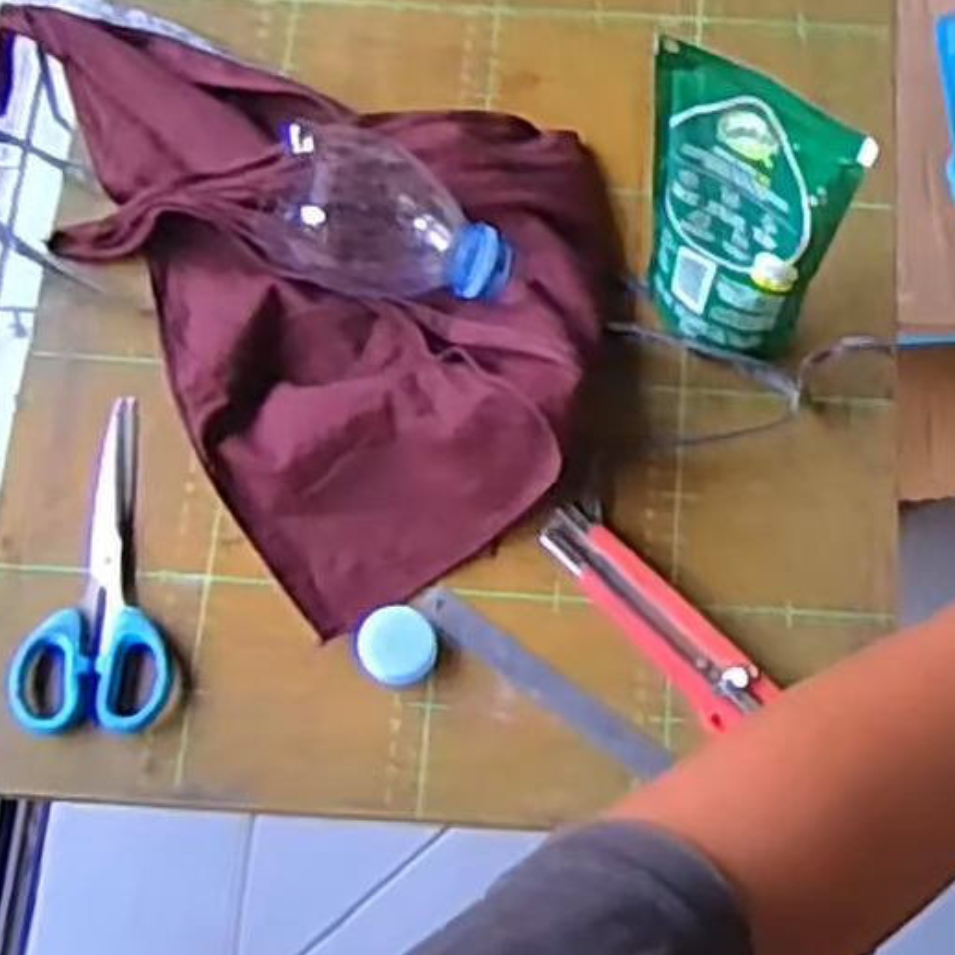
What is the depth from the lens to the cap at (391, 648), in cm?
56.4
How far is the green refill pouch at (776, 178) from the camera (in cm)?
54.3
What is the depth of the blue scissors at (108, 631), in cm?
57.3
